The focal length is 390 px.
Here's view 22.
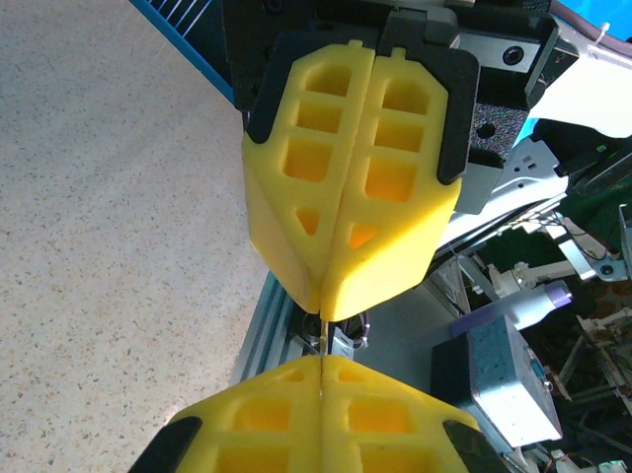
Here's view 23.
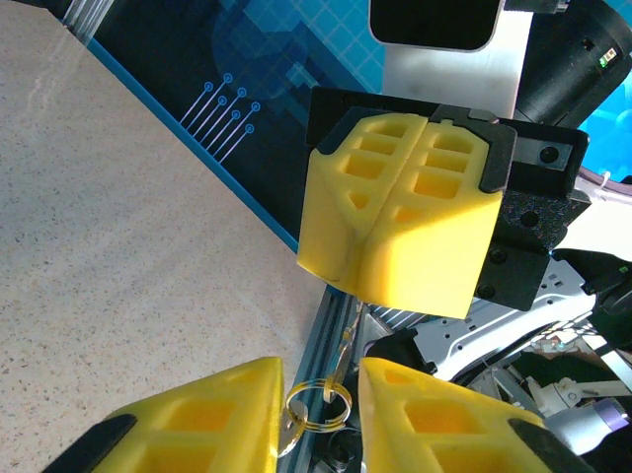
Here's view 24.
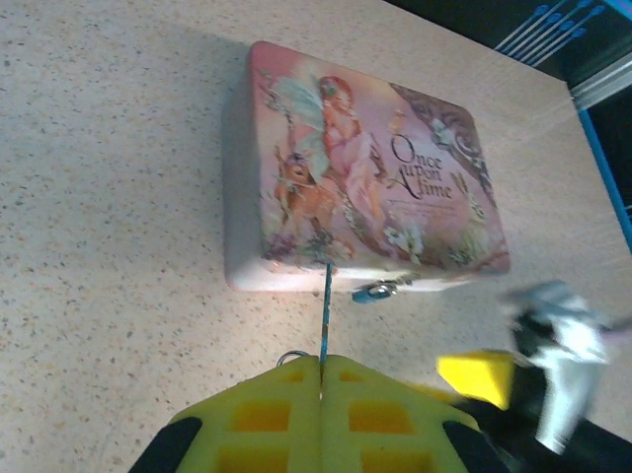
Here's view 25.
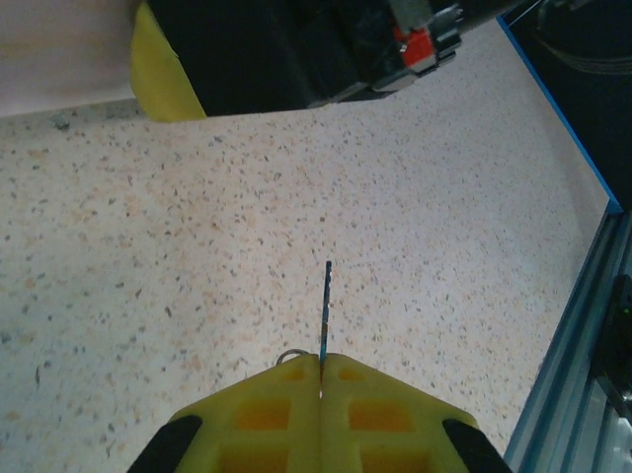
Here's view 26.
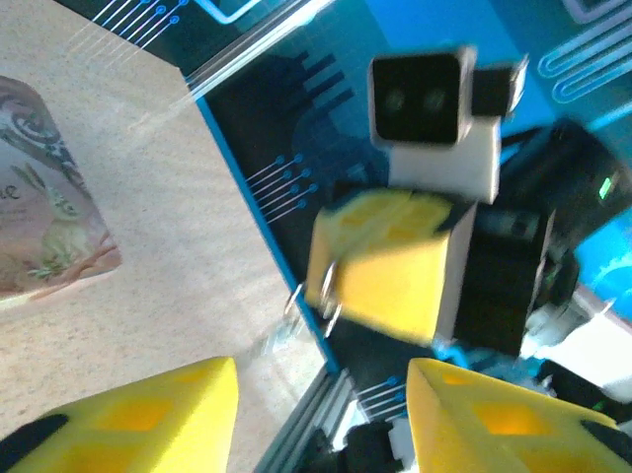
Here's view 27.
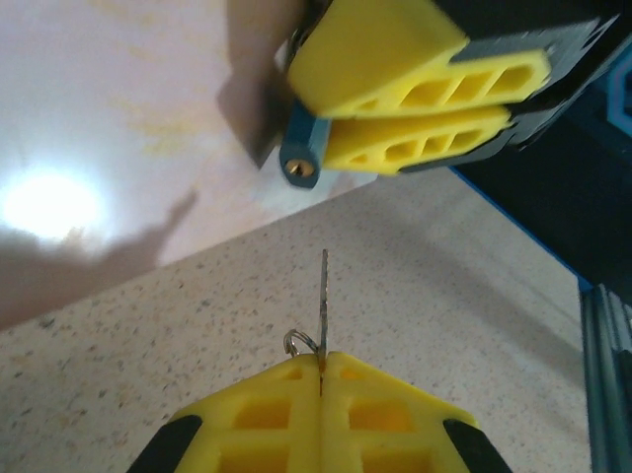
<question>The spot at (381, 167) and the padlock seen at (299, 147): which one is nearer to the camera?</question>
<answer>the padlock seen at (299, 147)</answer>
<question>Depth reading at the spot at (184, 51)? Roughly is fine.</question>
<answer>approx. 8 cm</answer>
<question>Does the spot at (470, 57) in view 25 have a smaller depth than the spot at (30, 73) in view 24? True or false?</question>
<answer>false</answer>
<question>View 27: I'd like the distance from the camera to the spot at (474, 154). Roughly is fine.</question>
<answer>approx. 13 cm</answer>
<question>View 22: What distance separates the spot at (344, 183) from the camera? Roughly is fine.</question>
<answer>approx. 8 cm</answer>
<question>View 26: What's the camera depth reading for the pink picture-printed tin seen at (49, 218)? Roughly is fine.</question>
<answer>approx. 28 cm</answer>
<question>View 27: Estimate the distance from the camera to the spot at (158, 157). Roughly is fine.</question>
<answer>approx. 8 cm</answer>
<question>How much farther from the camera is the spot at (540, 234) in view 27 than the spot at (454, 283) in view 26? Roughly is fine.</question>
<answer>54 cm</answer>
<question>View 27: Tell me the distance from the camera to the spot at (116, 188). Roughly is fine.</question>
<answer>approx. 8 cm</answer>
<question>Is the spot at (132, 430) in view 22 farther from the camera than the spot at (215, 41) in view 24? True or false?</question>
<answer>false</answer>
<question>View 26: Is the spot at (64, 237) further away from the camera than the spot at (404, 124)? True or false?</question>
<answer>true</answer>
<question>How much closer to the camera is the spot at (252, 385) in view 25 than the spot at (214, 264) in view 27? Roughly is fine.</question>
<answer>16 cm</answer>
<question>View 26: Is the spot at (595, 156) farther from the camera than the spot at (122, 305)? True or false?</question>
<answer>false</answer>
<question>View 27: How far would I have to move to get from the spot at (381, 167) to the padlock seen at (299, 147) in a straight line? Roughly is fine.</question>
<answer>approx. 4 cm</answer>
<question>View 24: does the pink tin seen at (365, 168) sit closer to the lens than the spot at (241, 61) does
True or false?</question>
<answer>true</answer>
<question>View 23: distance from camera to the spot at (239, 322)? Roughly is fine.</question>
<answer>approx. 50 cm</answer>
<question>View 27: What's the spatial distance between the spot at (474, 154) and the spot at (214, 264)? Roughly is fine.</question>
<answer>approx. 16 cm</answer>
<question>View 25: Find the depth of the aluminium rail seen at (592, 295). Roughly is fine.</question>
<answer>approx. 41 cm</answer>
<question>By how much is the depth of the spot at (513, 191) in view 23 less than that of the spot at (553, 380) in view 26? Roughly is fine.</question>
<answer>31 cm</answer>
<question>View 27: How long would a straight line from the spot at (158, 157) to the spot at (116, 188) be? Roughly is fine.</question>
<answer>approx. 1 cm</answer>
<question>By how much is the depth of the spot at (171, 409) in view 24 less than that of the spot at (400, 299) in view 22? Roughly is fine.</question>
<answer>51 cm</answer>
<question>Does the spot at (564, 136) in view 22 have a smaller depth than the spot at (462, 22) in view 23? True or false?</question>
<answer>false</answer>
